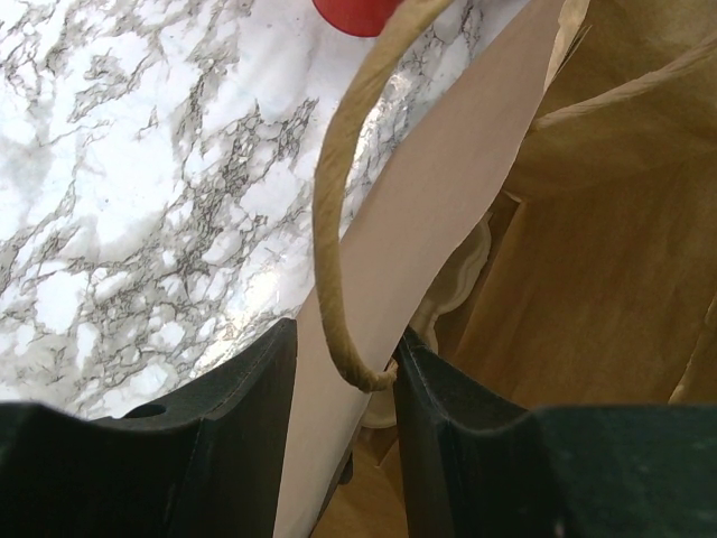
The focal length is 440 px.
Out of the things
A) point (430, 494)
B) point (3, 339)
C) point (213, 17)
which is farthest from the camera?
point (213, 17)

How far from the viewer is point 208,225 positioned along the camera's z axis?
0.402 m

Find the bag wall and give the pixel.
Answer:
(448,224)

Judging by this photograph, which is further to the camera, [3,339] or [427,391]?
[3,339]

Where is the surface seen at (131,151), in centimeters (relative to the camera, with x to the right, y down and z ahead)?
(-20.7, -11.0, 39.3)

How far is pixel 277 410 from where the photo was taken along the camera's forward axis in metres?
0.113

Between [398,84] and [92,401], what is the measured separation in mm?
409

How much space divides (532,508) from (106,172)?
0.442 metres

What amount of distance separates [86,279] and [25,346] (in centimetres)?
7.7

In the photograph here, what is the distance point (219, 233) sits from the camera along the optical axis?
40.4 centimetres

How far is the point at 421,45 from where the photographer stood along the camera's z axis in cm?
43.4

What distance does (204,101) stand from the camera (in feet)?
1.321

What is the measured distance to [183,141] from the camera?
0.400m

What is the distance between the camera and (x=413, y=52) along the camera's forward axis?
432mm

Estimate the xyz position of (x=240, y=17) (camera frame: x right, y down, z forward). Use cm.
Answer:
(-11.4, -24.1, 40.8)

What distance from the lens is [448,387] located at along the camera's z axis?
88mm

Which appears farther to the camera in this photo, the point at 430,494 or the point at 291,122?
the point at 291,122

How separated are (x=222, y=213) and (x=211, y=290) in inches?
2.83
